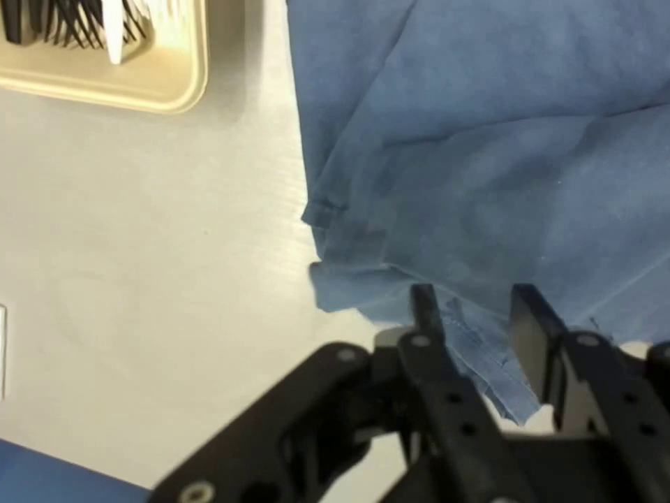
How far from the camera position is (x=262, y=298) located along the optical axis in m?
0.39

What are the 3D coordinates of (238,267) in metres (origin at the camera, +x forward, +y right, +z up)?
(0.383, -0.070, -0.012)

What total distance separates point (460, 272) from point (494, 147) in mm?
68

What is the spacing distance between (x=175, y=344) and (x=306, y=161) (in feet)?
0.71

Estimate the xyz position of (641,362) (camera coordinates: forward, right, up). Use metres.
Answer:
(0.121, 0.076, -0.028)

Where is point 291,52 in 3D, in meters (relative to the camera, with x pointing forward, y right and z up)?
(0.277, -0.023, 0.107)

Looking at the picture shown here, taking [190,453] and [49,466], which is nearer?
[190,453]

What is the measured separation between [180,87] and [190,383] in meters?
0.27

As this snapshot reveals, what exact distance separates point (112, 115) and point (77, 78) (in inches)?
2.14

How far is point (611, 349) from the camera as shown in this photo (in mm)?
119

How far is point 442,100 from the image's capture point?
0.861ft

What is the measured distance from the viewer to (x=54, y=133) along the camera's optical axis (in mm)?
371

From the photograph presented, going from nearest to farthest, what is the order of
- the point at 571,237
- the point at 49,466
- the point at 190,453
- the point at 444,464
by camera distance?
the point at 444,464 → the point at 571,237 → the point at 190,453 → the point at 49,466

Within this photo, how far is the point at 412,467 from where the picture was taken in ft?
0.29

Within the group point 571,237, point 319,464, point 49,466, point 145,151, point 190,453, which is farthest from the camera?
point 49,466

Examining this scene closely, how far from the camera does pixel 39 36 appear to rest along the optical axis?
0.32 metres

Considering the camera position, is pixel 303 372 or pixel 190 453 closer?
pixel 303 372

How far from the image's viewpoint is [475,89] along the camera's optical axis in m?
0.26

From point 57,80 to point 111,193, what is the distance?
3.91 inches

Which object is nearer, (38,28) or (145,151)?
(38,28)

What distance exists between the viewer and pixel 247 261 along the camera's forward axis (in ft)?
1.24

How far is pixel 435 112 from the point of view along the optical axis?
0.874 ft

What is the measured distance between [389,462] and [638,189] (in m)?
0.30
